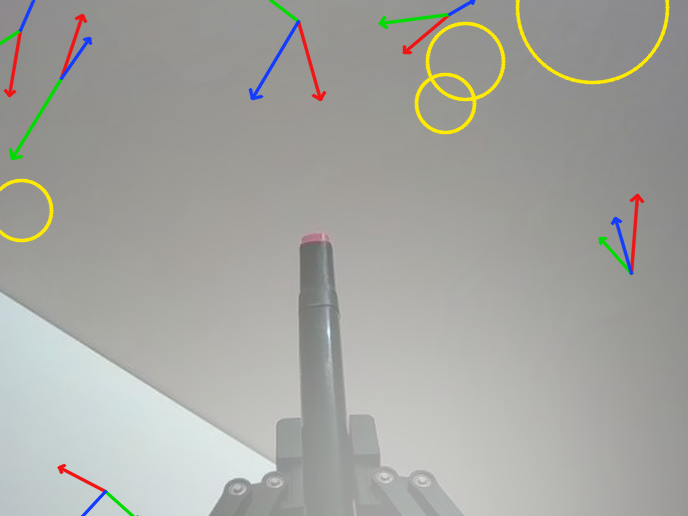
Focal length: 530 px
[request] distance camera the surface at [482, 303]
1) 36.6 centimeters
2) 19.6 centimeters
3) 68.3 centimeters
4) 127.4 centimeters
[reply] 1
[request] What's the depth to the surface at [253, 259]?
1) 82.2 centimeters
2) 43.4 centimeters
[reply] 2
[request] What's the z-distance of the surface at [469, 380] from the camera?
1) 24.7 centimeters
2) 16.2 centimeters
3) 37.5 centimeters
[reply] 3
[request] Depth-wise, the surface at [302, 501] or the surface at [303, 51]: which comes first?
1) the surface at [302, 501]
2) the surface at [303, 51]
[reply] 1
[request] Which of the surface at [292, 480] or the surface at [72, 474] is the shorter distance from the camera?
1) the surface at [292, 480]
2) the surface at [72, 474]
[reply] 1
